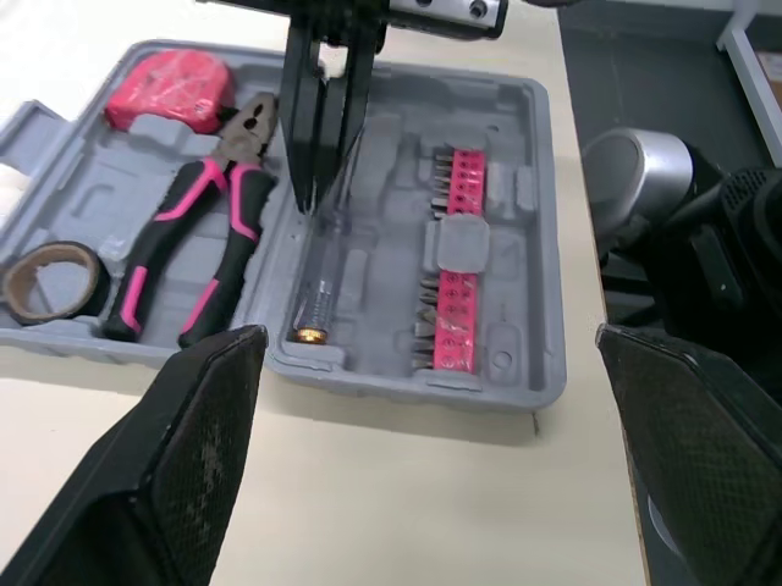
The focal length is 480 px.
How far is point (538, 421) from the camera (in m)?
0.190
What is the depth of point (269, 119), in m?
0.251
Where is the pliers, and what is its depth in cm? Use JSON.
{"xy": [237, 247], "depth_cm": 20.8}
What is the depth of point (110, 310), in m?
0.199
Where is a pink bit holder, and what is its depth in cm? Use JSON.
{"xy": [456, 320], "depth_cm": 19.2}
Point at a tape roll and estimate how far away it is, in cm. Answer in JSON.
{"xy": [48, 276], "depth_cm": 20.5}
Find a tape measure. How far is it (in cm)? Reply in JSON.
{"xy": [171, 93], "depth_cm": 25.5}
